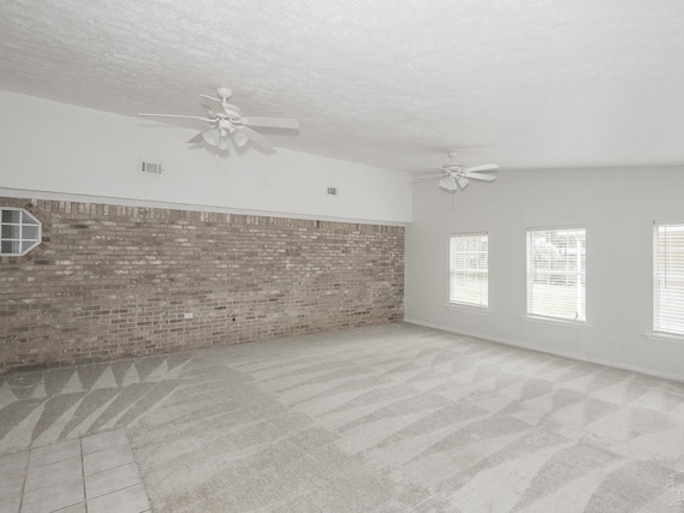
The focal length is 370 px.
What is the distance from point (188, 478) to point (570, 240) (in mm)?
5894

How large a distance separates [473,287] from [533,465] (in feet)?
15.2

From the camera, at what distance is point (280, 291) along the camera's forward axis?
22.8 ft

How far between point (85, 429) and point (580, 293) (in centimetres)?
642

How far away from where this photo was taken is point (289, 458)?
2.90 m

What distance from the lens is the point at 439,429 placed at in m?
3.35

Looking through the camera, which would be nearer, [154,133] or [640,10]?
[640,10]

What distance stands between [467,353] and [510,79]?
4.18 metres

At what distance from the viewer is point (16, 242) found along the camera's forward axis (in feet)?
15.7

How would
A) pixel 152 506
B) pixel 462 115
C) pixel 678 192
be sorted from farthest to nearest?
pixel 678 192
pixel 462 115
pixel 152 506

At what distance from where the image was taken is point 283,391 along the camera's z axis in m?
4.28

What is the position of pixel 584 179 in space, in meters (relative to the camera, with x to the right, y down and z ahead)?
(3.66, -1.16, 5.54)

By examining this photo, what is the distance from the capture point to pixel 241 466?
2791 mm

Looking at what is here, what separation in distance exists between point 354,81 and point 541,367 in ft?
14.9

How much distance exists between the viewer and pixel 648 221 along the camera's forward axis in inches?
193

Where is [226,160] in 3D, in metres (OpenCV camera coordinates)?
(-1.84, -1.54, 6.03)

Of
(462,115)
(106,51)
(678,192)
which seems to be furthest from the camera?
(678,192)

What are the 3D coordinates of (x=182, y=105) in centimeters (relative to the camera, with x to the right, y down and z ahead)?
(-186, -177, 441)

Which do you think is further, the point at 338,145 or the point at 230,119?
the point at 338,145

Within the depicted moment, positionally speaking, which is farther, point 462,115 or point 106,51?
point 462,115

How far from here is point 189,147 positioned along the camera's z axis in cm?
571

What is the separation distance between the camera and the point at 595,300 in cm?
541

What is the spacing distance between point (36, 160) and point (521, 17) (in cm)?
542
